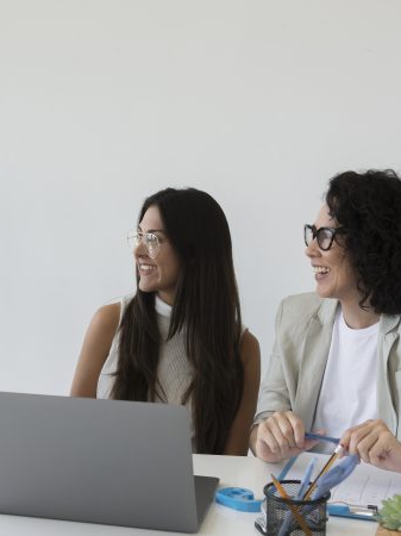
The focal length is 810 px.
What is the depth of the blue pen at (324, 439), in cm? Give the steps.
Opposite edges: (305, 435), (339, 441)
True size across the view: about 7.0 cm
Size in pixels = sqrt((339 - 305)^2 + (441 - 435)^2) = 35 px
Distance = focal length * true size / size in pixels = 810 * 7.0 / 35 = 162.0 cm
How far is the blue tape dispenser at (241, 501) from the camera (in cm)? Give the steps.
Opposite edges: (215, 494), (261, 504)
True size across the view: about 8.8 cm
Size in pixels = sqrt((261 - 215)^2 + (504 - 494)^2) = 47 px
Distance = focal length * true size / size in pixels = 810 * 8.8 / 47 = 151.7 cm
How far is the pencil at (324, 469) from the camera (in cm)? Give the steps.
Opposite edges: (341, 445), (306, 499)
True size across the view: about 10.6 cm
Size in pixels = sqrt((341 - 306)^2 + (499 - 445)^2) = 64 px
Distance = focal length * true size / size in pixels = 810 * 10.6 / 64 = 134.2 cm
